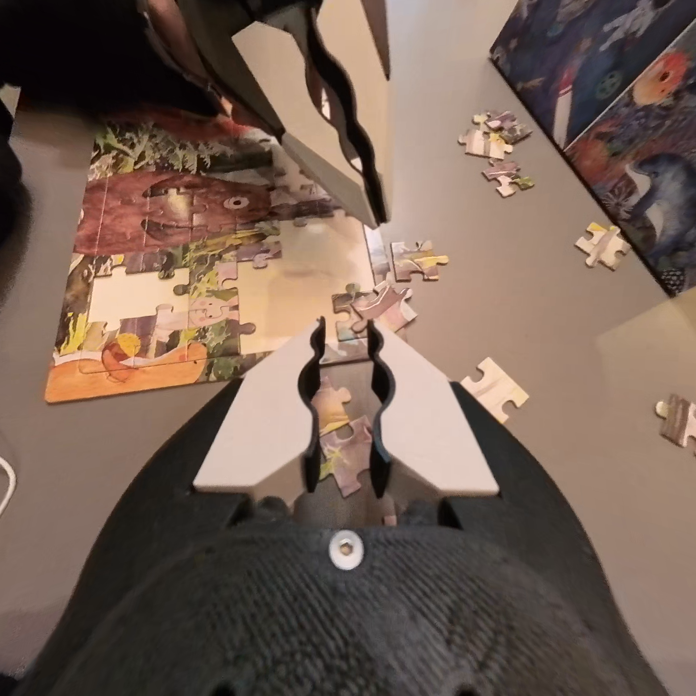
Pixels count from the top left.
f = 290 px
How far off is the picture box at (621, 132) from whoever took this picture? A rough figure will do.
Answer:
9 in.
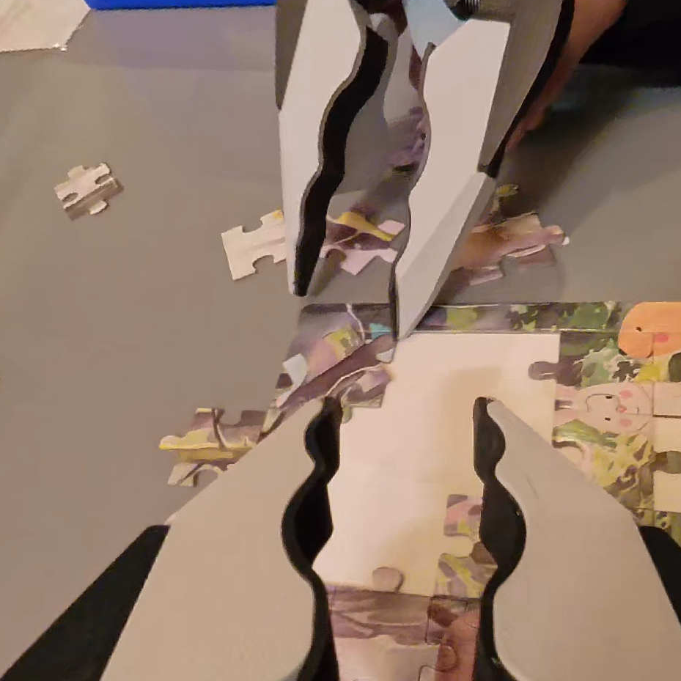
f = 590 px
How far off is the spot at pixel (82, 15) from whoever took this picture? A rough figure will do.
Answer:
20 in.
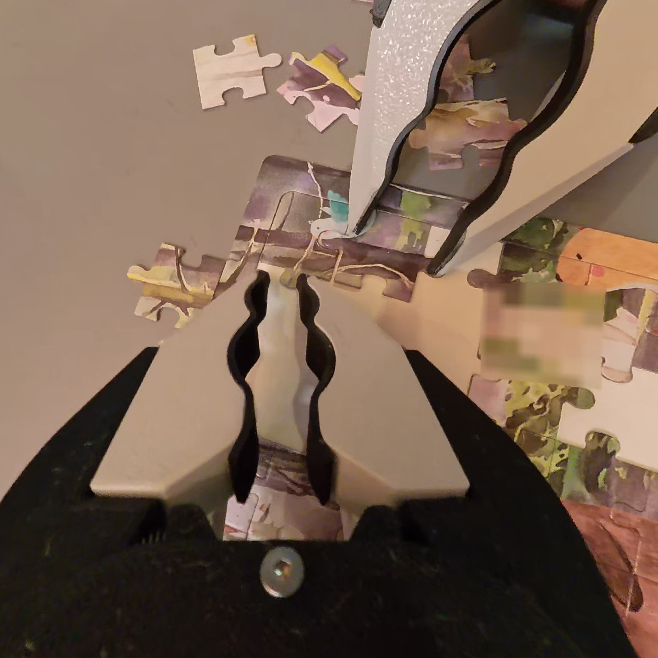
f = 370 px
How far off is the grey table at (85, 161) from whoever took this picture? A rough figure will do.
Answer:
6 in.
